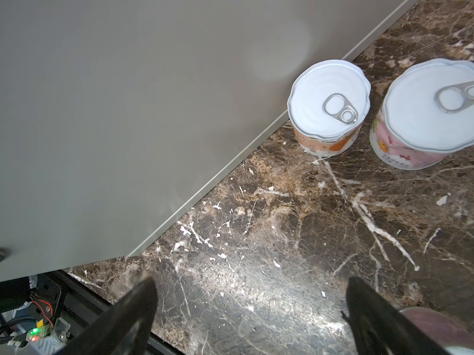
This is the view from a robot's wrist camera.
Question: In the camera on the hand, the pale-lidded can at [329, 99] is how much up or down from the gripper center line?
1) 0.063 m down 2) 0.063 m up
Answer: 2)

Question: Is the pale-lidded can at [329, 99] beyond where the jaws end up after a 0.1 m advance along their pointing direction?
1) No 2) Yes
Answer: 2)

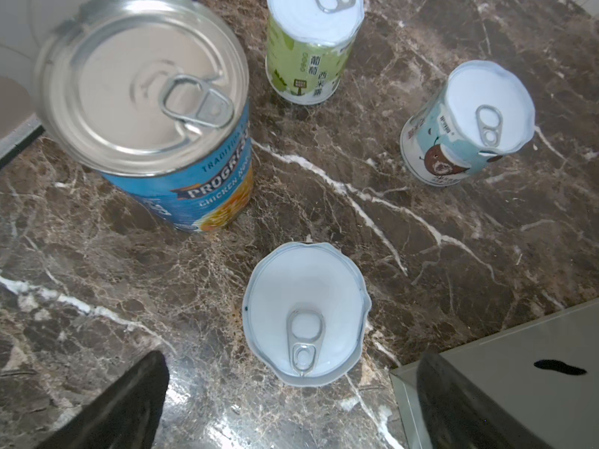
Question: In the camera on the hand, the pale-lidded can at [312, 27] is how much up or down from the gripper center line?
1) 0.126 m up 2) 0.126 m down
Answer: 1)

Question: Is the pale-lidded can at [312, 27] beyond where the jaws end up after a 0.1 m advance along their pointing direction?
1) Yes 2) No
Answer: 1)

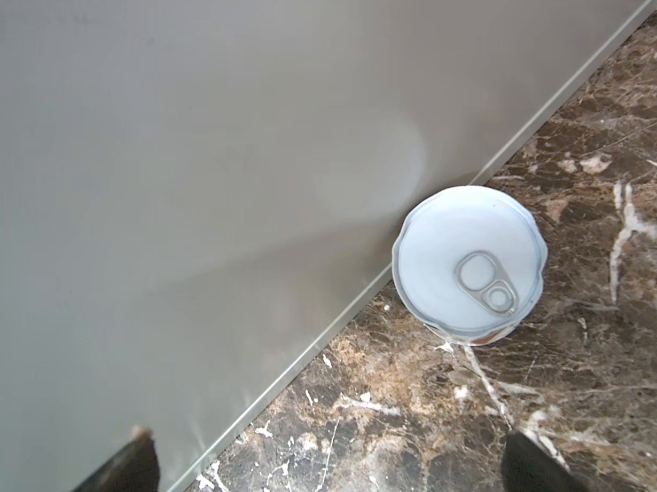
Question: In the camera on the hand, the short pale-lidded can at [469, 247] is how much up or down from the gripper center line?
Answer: 0.006 m up.

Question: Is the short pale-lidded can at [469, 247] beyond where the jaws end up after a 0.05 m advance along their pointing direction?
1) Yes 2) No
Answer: 1)

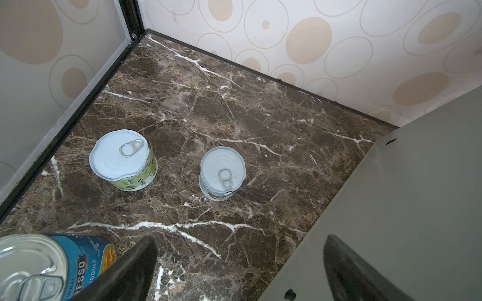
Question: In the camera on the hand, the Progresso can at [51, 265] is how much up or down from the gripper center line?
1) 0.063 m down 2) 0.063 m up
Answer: 1)

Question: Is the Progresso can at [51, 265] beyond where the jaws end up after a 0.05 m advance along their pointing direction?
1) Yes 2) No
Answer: 2)

